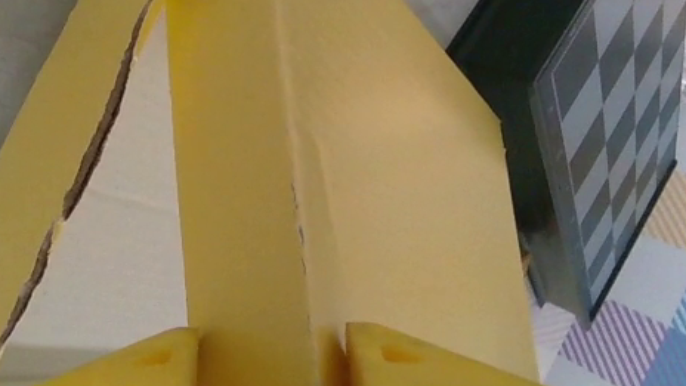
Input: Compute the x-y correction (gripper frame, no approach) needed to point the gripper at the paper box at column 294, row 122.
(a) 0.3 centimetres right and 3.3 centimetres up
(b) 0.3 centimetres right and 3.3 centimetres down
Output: a
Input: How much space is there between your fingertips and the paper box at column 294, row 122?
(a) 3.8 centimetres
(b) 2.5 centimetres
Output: a
